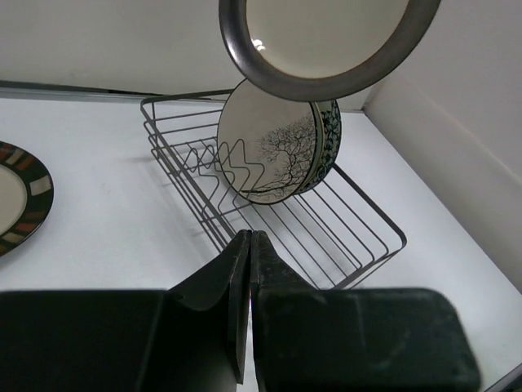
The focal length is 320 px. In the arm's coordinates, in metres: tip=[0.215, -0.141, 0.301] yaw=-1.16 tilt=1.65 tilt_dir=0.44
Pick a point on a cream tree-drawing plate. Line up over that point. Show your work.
Cream tree-drawing plate: pixel (269, 135)
Going straight down, the gripper lands at: (175, 390)
Error right in the picture ≈ 0.073 m
Error up in the picture ≈ 0.342 m
Picture right, in the arm's axes = (cos(yaw), sin(yaw)) = (cos(-1.16), sin(-1.16)) = (0.399, -0.917)
Picture up, in the arm's axes = (-sin(yaw), cos(yaw)) = (0.917, 0.399)
Move = error right × picture right + error up × picture up = 0.073 × (0.399, -0.917) + 0.342 × (0.917, 0.399) = (0.343, 0.070) m
Target = tip + move = (0.215, -0.141) + (0.343, 0.070) = (0.558, -0.071) m
Distance to move = √(0.343² + 0.070²) = 0.350 m
Lined up before the move (within 0.02 m)? 0.350 ≥ 0.02, so no
